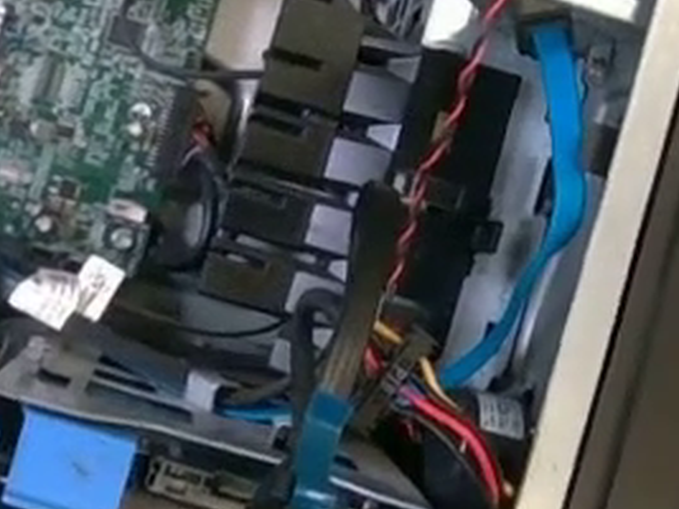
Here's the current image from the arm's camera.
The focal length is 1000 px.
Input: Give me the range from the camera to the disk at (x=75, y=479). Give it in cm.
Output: I'd say 22.8 centimeters.
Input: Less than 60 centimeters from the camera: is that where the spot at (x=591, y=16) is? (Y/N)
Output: Y.
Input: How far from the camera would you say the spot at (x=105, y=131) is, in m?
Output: I'd estimate 0.361 meters.
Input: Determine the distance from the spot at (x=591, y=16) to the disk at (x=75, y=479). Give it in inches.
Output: Looks like 6.5 inches.
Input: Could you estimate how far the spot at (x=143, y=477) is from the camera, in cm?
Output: I'd estimate 23.8 centimeters.
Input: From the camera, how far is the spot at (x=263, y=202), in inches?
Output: Close to 11.7 inches.
